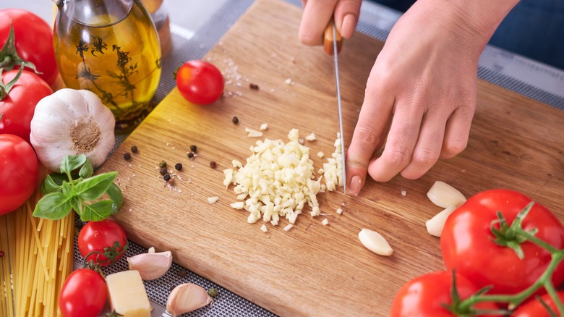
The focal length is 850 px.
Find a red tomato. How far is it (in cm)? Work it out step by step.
Location: (101, 240)
Edge pixels: (78, 249), (124, 231)
Span in the image = sqrt((124 - 78)^2 + (249 - 231)^2) = 49 px
Actual span ≈ 3.2 cm
Distance from the camera = focal length * actual span / span in the image = 850 * 3.2 / 49 = 55.5 cm
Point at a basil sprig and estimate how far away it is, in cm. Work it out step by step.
Location: (79, 192)
Edge pixels: (41, 192), (121, 190)
Span in the image = sqrt((121 - 41)^2 + (192 - 190)^2) = 80 px
Actual span ≈ 4.9 cm
Distance from the camera = focal length * actual span / span in the image = 850 * 4.9 / 80 = 52.1 cm
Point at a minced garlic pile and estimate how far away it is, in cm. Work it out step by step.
Location: (281, 179)
Edge pixels: (226, 187), (342, 166)
Span in the image = sqrt((342 - 226)^2 + (187 - 166)^2) = 118 px
Actual span ≈ 8.0 cm
Distance from the camera = focal length * actual span / span in the image = 850 * 8.0 / 118 = 57.6 cm
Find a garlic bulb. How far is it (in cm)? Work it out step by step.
Location: (71, 127)
Edge pixels: (31, 131), (115, 124)
Span in the image = sqrt((115 - 31)^2 + (131 - 124)^2) = 84 px
Actual span ≈ 5.6 cm
Distance from the camera = focal length * actual span / span in the image = 850 * 5.6 / 84 = 56.7 cm
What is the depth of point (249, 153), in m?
0.611
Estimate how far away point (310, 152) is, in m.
0.613
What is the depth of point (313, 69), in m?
0.670
